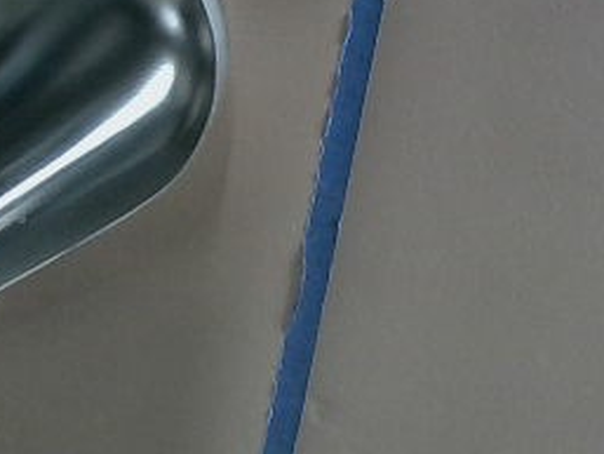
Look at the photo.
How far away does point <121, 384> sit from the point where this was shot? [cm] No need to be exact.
36
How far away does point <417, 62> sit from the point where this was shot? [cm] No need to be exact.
33
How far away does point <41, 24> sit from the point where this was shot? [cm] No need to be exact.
30
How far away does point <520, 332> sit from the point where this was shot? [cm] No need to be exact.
34
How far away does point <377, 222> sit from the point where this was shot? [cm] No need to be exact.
34
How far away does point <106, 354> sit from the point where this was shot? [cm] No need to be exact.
35
